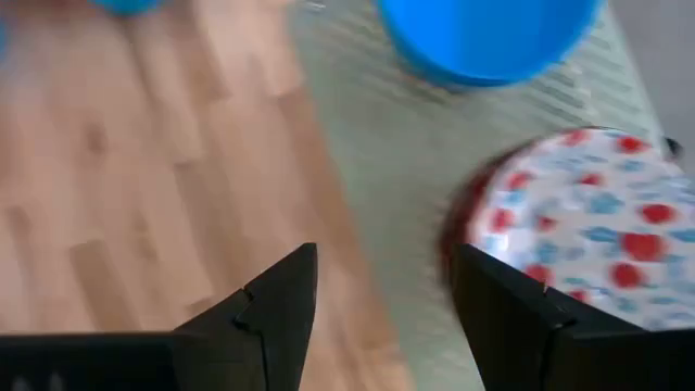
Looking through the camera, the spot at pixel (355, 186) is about 377 millimetres away.
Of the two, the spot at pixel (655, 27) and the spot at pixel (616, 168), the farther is the spot at pixel (655, 27).
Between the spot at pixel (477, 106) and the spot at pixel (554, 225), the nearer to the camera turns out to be the spot at pixel (554, 225).
